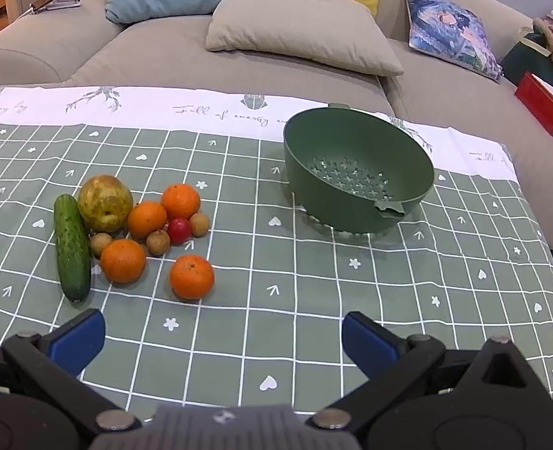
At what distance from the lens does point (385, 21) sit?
3.628 ft

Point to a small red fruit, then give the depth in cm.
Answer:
(179,230), 38.5 cm

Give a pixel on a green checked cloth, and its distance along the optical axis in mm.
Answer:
(402, 298), 390 mm

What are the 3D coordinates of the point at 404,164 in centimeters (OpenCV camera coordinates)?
(17.9, -8.2, 48.8)

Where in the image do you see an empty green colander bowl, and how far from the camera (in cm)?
(358,175), 53.2 cm

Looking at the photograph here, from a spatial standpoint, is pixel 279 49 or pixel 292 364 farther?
pixel 279 49

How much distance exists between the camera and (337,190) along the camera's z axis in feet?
1.22

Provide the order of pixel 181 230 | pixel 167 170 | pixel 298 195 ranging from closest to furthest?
pixel 181 230 → pixel 298 195 → pixel 167 170

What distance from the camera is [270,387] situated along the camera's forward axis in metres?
0.30

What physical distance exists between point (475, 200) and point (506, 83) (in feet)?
2.59

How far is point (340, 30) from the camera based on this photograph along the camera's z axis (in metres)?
0.76

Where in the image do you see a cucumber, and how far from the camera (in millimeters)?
(72,247), 328 millimeters

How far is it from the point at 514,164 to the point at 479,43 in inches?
19.17

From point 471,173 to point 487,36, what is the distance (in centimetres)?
94.4

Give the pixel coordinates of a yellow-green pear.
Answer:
(105, 203)

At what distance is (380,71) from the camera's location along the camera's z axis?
2.498ft

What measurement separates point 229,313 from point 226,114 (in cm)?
37.1

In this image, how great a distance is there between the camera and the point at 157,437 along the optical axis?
0.161 ft

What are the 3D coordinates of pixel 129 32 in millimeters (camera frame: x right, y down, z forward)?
(-393, -542, 864)

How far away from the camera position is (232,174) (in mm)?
490

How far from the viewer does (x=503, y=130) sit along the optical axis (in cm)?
75.7

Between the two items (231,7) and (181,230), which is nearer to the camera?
(181,230)
